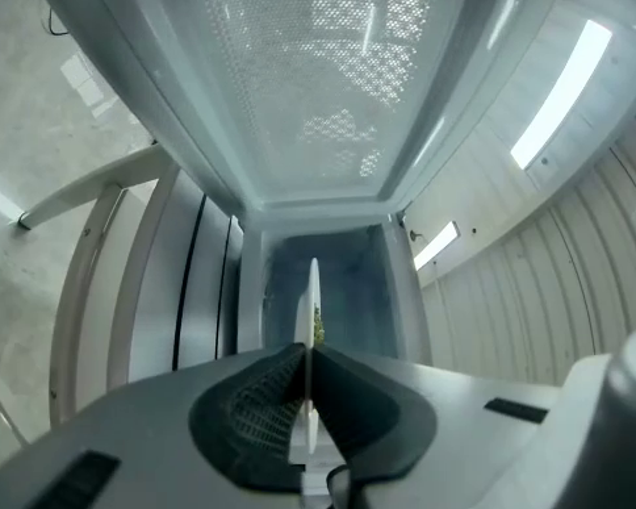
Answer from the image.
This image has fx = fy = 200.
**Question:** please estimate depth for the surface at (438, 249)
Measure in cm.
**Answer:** 157.8

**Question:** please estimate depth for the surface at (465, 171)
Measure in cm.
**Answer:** 143.4

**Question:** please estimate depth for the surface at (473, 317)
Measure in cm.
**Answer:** 143.7

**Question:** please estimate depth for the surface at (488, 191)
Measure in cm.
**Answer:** 124.2

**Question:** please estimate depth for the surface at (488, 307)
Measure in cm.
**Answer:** 129.1

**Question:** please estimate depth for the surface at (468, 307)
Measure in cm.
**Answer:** 150.4

